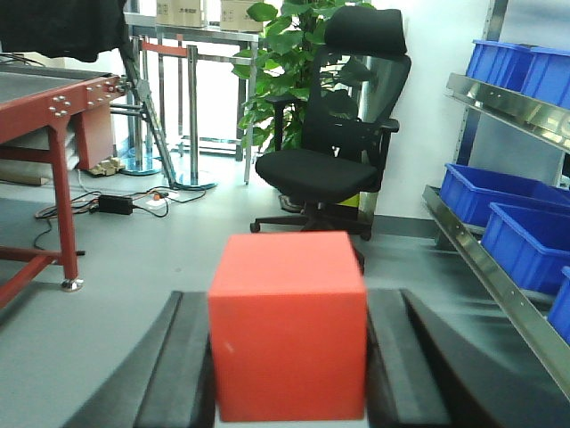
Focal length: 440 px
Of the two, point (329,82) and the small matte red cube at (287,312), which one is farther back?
Point (329,82) is deeper.
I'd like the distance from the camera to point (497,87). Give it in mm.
I'd estimate 1581 mm.
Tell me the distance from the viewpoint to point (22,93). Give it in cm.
Looks like 142.3 cm.
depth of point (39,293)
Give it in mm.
1736 mm, roughly.
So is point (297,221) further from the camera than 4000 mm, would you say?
no
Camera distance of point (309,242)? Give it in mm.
I'd estimate 103 mm.
